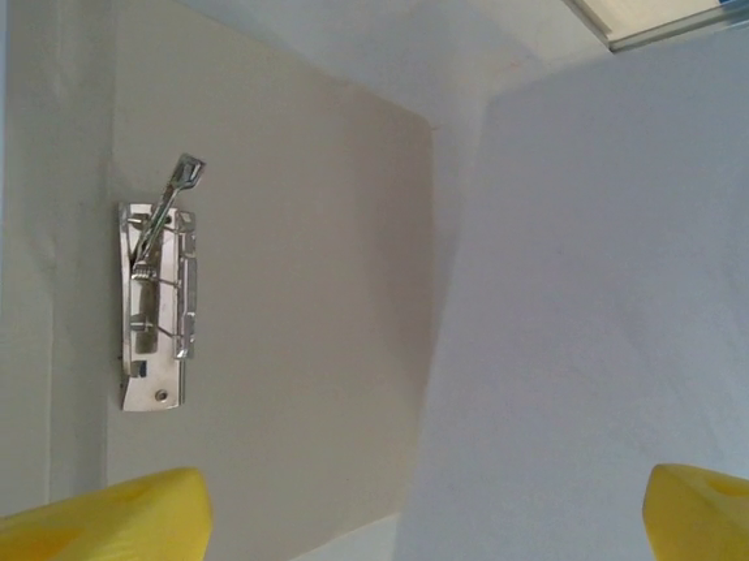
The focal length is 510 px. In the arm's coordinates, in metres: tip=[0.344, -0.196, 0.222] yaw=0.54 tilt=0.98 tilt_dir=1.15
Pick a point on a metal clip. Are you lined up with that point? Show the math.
Metal clip: pixel (154, 231)
Going straight down, the gripper lands at: (69, 399)
Offset right in the image ≈ 0.027 m
Offset up in the image ≈ 0.076 m
Image right, in the arm's axes = (cos(yaw), sin(yaw)) = (cos(0.54), sin(0.54)) = (0.858, 0.514)
Image up, in the arm's axes = (-sin(yaw), cos(yaw)) = (-0.514, 0.858)
Move = offset right × image right + offset up × image up = 0.027 × (0.858, 0.514) + 0.076 × (-0.514, 0.858) = (-0.016, 0.079) m
Target = tip + move = (0.344, -0.196) + (-0.016, 0.079) = (0.328, -0.117) m
Length of the move = √((-0.016)² + 0.079²) = 0.081 m
Lined up (within 0.02 m)? 0.081 ≥ 0.02, so no
